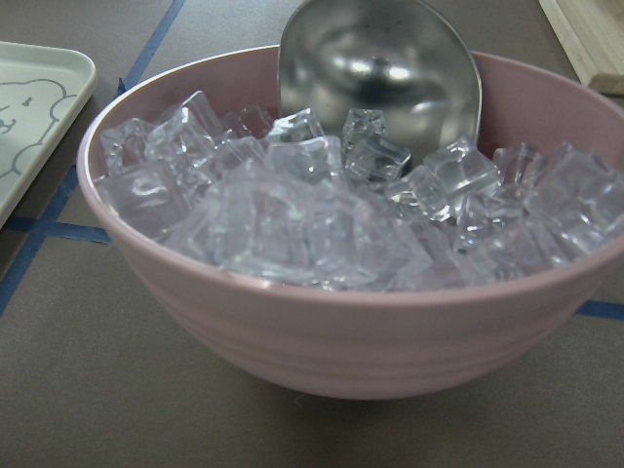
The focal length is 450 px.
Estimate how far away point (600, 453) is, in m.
0.203
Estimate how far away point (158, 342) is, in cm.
22.0
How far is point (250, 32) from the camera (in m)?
0.386
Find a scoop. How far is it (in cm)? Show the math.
Pixel: (380, 68)
Opposite edges: (278, 82), (481, 82)
Size in the image = 481 - 278 = 203 px
True size ≈ 9.5 cm
Distance = focal length · true size / size in the image = 450 · 9.5 / 203 = 21.1 cm
